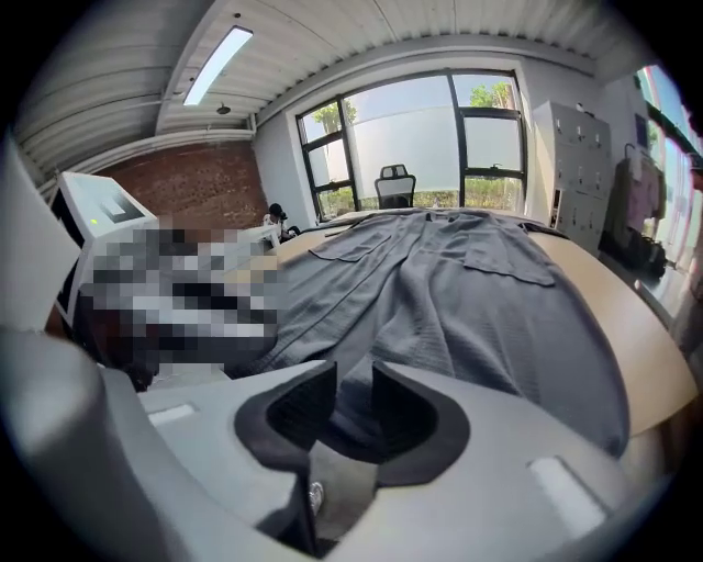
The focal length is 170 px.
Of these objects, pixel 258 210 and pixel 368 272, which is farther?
pixel 258 210

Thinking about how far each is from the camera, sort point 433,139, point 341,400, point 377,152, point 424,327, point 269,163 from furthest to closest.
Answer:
point 269,163 → point 377,152 → point 433,139 → point 424,327 → point 341,400

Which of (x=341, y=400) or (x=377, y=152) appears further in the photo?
(x=377, y=152)

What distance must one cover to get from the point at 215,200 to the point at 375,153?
9.558 feet

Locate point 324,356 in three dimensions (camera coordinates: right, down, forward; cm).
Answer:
(-2.5, 6.9, 14.3)

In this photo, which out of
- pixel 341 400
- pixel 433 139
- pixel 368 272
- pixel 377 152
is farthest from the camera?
pixel 377 152

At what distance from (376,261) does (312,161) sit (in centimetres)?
342.1

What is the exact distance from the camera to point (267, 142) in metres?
2.51

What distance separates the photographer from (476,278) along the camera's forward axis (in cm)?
20.4

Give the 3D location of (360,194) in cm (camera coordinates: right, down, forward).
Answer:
(15.5, -153.3, 272.1)

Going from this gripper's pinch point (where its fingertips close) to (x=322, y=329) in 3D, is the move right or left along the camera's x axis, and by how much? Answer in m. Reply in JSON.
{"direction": "left", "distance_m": 0.025}

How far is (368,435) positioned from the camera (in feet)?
0.27

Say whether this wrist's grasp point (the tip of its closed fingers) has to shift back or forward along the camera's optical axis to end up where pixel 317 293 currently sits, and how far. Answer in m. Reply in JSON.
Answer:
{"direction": "forward", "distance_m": 0.135}

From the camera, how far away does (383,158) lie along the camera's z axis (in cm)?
223.9

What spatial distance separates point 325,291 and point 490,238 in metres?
0.38

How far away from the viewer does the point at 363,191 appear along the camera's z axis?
267.6cm

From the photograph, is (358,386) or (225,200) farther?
(225,200)

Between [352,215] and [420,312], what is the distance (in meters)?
0.84

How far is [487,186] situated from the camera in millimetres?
1779

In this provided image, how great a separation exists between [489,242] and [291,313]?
0.41m

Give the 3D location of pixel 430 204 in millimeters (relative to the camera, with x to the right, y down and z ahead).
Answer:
(1227, -1212, 2328)

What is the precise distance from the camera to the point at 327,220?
330.3 centimetres

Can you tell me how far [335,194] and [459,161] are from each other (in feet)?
7.09

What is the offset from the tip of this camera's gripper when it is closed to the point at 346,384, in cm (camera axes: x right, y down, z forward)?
(0.3, 2.6, 0.8)

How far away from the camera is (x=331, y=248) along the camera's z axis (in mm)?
406

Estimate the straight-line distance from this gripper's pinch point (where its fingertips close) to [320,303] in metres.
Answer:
0.12

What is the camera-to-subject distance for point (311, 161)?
273.8cm
